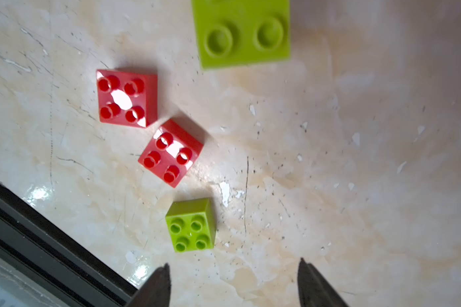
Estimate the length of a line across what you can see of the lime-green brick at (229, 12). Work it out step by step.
Actual size ≈ 3.8 cm
Edge pixels: (193, 14), (289, 11)
Apparent size = √((289 - 193)² + (14 - 11)²) = 96 px
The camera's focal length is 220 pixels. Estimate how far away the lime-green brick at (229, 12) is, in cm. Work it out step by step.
Depth = focal length · actual size / apparent size = 220 · 3.8 / 96 = 8.7 cm
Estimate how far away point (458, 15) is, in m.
0.134
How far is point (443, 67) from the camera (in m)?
0.143
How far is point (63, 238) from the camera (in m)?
0.204
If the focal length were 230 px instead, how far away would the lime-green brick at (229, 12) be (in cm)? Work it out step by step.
Depth = focal length · actual size / apparent size = 230 · 3.8 / 96 = 9.1 cm
